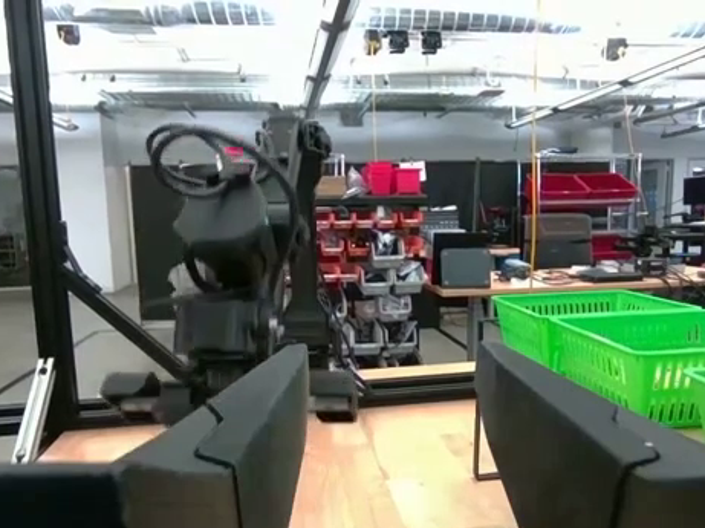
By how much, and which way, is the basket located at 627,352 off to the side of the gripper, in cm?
Right 17.1 centimeters.
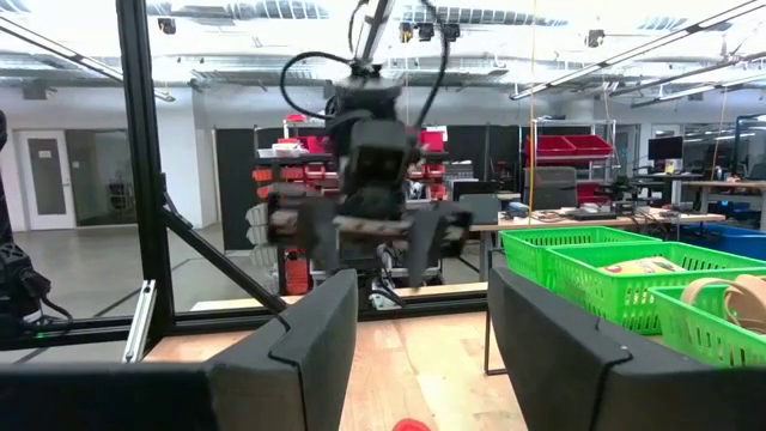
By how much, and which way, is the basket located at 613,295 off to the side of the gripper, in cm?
Right 17.4 centimeters.
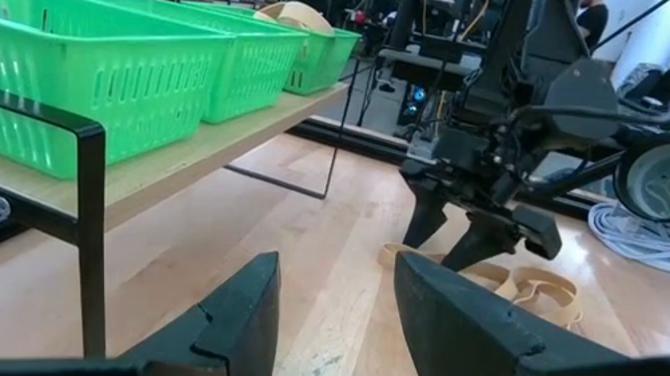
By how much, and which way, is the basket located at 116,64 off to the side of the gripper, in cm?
Left 7.7 centimeters.
